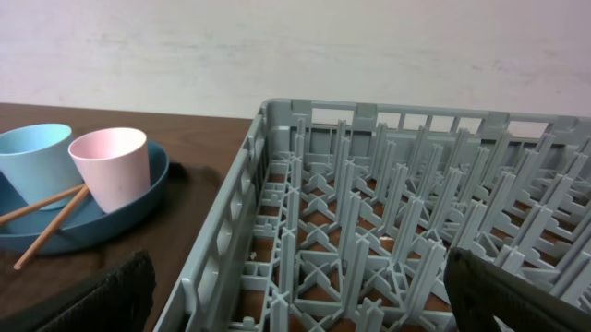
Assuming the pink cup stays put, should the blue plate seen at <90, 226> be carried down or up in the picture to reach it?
up
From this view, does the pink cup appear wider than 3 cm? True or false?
True.
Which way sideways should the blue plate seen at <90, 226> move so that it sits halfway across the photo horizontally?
right
